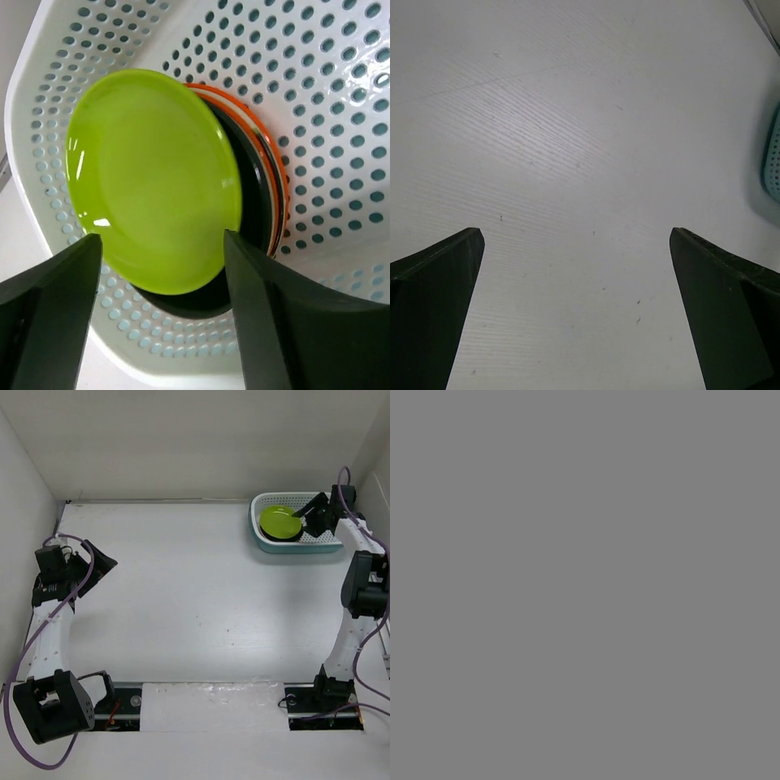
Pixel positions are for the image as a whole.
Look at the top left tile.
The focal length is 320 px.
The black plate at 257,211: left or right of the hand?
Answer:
right
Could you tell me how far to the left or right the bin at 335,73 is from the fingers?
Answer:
9.4 centimetres to the right
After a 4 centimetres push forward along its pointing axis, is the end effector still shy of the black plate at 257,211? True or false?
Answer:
false
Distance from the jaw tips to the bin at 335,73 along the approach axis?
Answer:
8.3 centimetres
